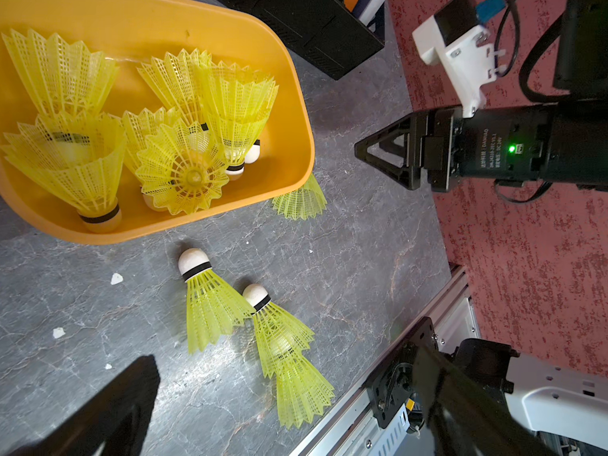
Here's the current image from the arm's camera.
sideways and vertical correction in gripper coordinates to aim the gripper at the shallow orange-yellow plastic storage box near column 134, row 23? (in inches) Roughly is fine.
Left by 5 inches, up by 5 inches.

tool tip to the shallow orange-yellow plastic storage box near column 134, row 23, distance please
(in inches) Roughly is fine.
About 10 inches.

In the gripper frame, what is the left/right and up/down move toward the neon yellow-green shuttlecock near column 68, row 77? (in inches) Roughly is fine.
Left by 6 inches, up by 3 inches.

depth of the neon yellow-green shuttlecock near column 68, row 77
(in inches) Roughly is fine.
About 7 inches.

